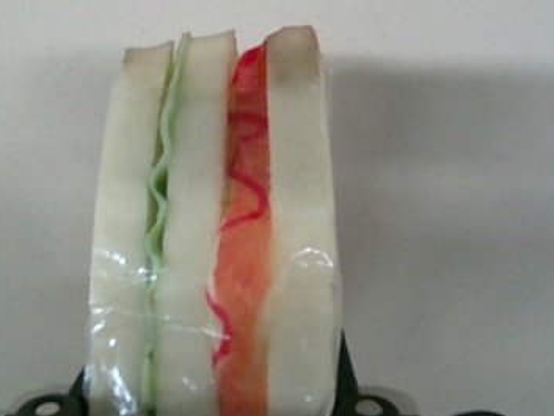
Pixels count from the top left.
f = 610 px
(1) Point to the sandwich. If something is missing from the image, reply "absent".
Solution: 215,277
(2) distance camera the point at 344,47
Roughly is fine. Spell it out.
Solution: eighteen centimetres
